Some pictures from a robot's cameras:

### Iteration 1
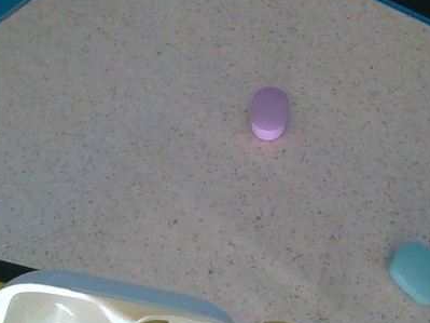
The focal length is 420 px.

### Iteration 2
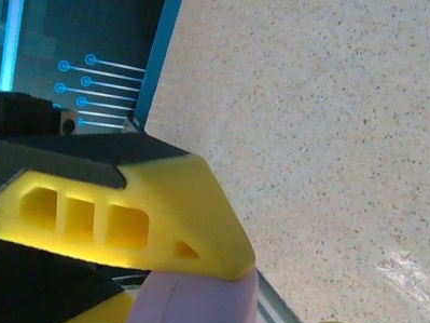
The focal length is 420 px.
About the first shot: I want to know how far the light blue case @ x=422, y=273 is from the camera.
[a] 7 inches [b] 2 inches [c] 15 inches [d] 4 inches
c
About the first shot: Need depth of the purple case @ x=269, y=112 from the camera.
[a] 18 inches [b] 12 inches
a
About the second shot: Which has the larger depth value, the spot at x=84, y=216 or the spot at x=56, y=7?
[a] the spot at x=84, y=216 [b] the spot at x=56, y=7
b
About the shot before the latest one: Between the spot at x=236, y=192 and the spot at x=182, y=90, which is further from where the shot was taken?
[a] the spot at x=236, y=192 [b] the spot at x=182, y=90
b
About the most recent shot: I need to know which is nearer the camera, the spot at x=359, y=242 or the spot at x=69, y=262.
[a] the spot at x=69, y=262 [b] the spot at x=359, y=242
a
